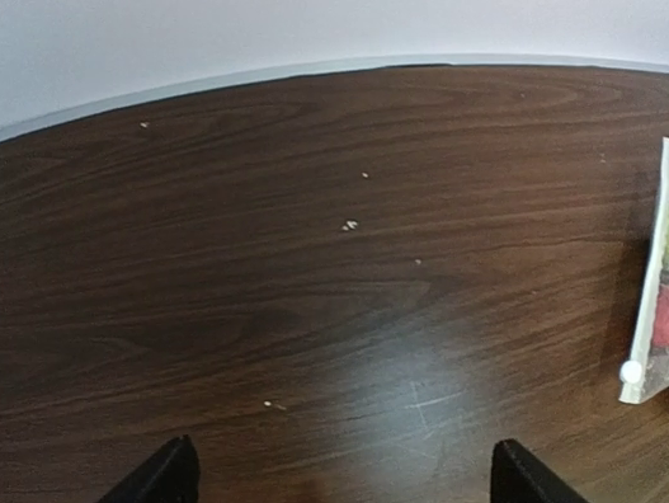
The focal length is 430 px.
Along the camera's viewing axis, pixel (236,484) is 23.0 cm out.
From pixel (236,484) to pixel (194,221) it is 18.9 cm.
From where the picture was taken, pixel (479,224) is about 32.4 cm away.
